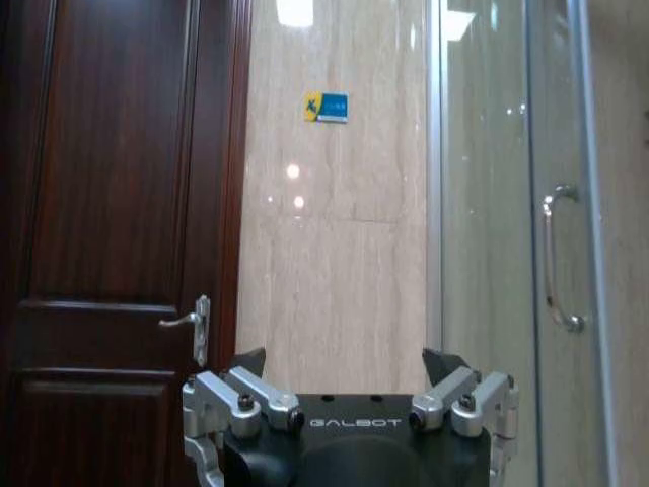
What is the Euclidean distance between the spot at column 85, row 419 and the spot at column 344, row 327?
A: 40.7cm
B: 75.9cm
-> B
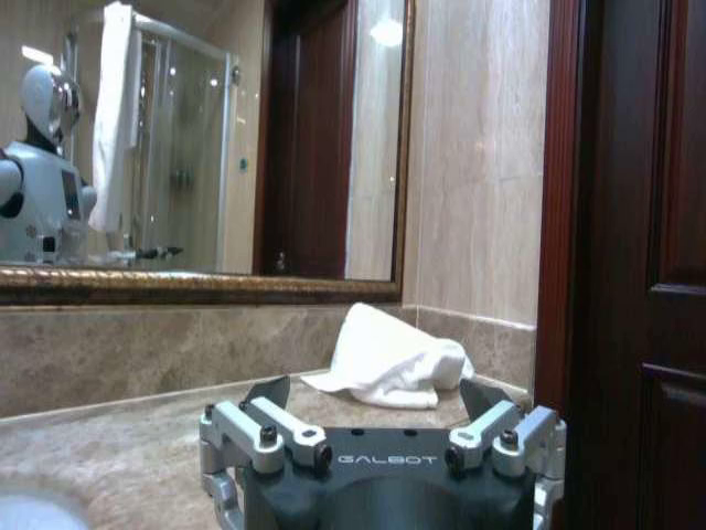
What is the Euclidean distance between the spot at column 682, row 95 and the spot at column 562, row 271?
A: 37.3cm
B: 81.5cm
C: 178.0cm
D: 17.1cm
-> A
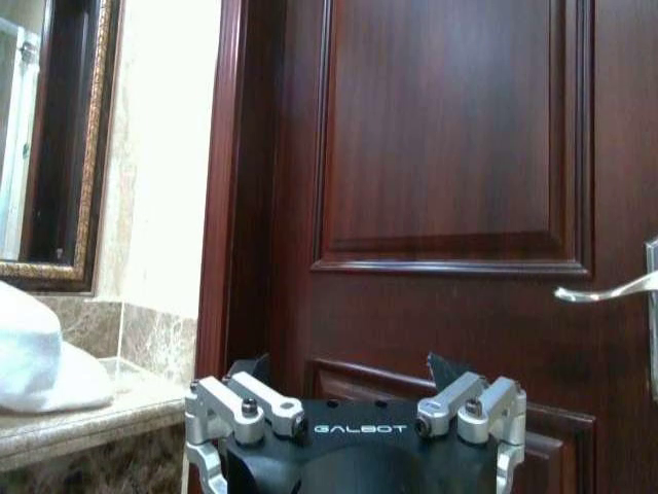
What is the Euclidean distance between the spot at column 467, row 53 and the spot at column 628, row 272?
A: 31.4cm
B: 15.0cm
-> A
